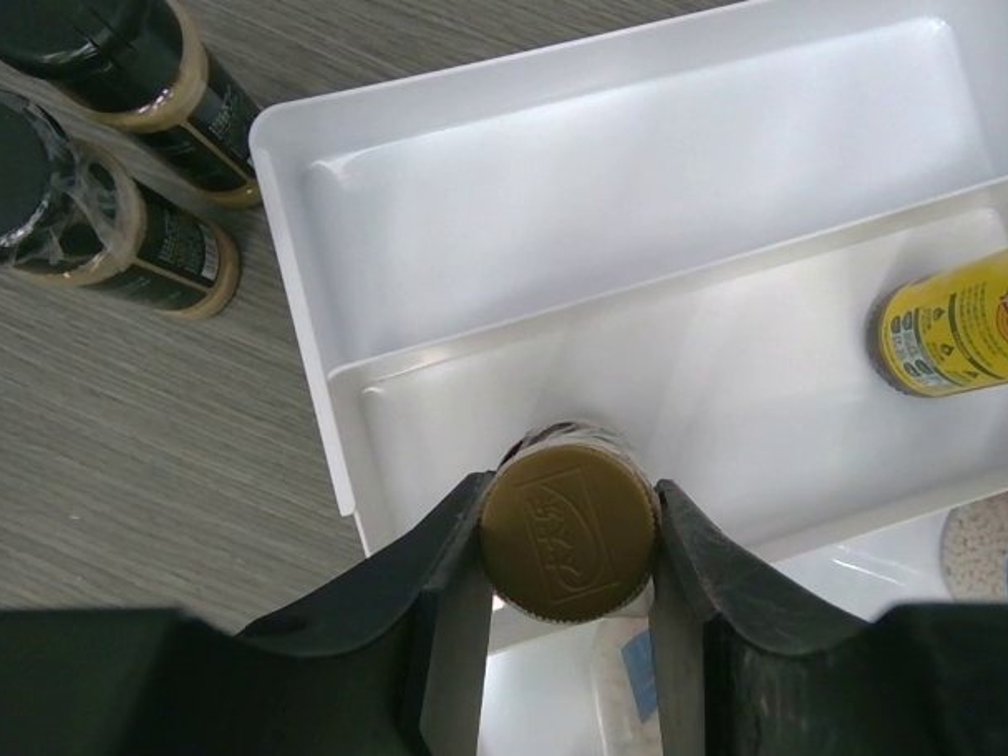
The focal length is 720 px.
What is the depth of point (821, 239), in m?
0.256
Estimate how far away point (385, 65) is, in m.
0.274
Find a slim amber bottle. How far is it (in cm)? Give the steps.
Location: (567, 534)
Edges: (479, 523), (657, 523)
Span in pixels = 657 - 479 = 178 px
Real span: about 2.8 cm
Depth = focal length * real span / span in pixels = 720 * 2.8 / 178 = 11.3 cm
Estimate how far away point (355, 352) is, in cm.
26.5
